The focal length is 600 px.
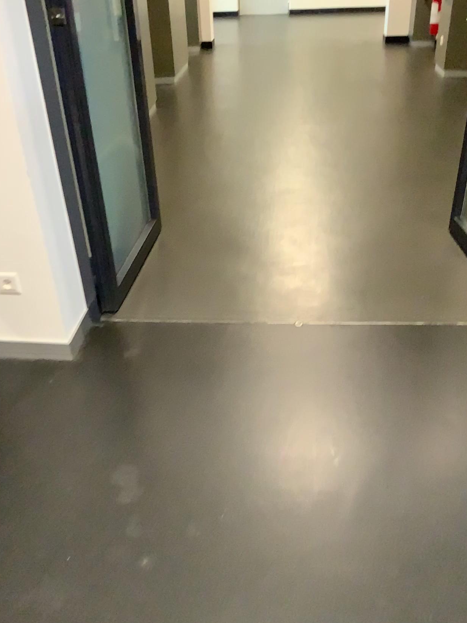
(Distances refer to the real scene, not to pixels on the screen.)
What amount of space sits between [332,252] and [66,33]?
1605 millimetres

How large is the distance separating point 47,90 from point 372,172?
2.52 meters

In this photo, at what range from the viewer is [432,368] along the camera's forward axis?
2261 millimetres

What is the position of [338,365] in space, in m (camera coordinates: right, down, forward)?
(0.40, 0.21, 2.31)

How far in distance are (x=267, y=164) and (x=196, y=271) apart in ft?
5.33

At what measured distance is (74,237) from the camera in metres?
2.43

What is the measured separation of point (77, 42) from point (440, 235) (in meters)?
2.03

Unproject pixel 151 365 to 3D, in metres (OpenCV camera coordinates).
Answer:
(-0.32, 0.21, 2.37)

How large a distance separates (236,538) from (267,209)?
7.59ft

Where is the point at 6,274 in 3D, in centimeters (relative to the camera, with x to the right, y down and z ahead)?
(-85, -14, 228)

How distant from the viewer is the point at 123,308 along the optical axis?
2.74 m

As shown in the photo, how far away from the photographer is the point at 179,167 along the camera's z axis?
4.33 meters

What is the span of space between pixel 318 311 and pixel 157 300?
740 mm

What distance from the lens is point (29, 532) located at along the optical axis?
172cm

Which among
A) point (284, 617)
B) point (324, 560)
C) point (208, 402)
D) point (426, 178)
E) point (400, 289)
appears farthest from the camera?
point (426, 178)

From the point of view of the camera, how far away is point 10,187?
2.07 meters

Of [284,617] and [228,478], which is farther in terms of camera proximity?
[228,478]

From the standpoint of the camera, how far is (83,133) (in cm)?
233

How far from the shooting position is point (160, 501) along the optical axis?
179cm

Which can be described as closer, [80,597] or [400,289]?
[80,597]

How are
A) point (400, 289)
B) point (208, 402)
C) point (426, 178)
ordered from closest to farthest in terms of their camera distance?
point (208, 402) < point (400, 289) < point (426, 178)

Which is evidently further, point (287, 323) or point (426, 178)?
point (426, 178)

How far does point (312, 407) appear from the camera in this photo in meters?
2.11
